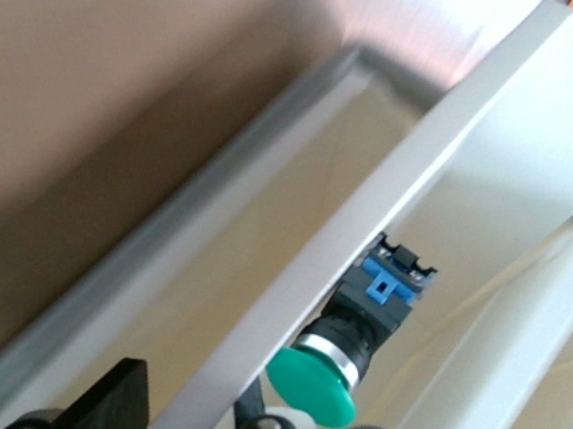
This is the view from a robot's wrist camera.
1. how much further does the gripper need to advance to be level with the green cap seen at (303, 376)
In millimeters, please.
10 millimeters
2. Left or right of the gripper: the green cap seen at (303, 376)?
Right
